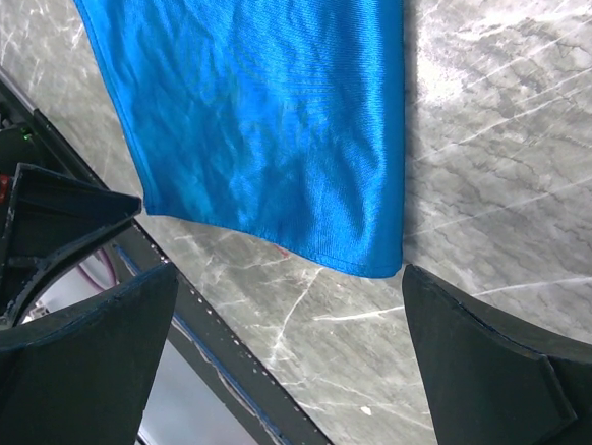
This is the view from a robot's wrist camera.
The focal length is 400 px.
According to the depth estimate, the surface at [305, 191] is 227 millimetres from the camera.
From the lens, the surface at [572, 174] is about 152 millimetres away.
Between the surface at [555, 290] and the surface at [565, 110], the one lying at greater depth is the surface at [555, 290].
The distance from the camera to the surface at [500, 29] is 147 millimetres.
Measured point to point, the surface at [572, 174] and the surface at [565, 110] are 25 millimetres apart.
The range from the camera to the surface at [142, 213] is 381 millimetres.
